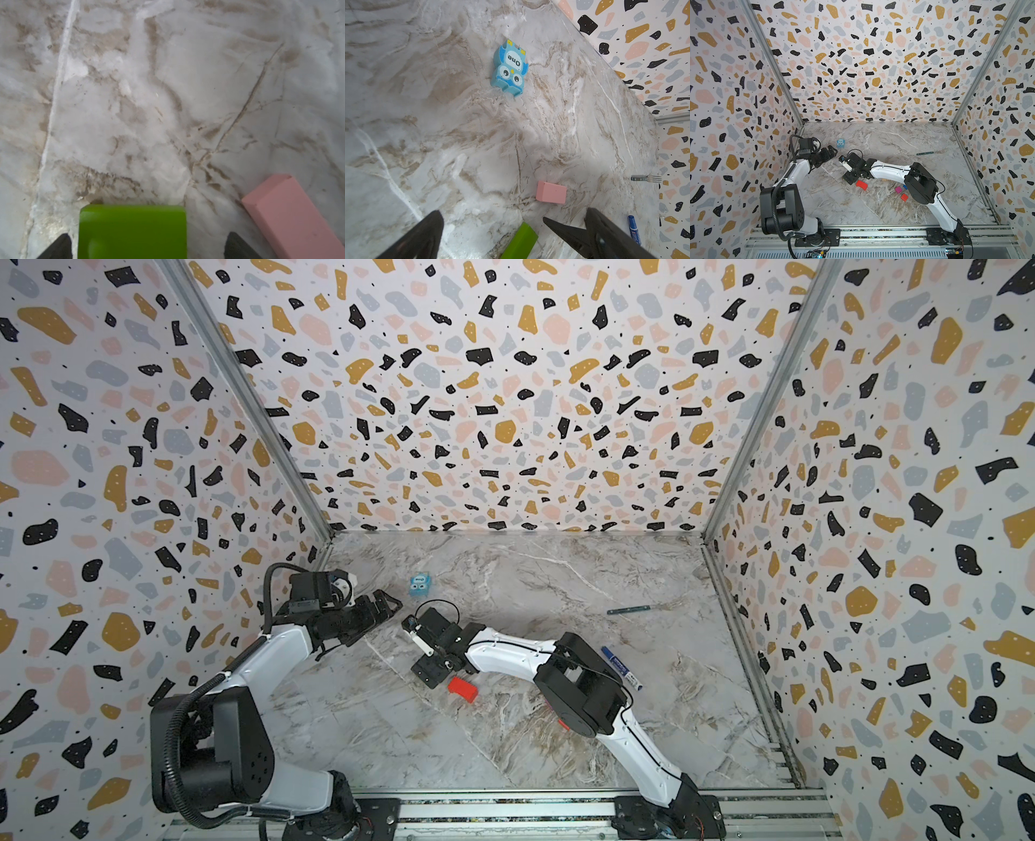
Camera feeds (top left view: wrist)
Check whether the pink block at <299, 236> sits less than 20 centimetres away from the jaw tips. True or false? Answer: True
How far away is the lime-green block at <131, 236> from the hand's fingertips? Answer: Around 0.9 centimetres
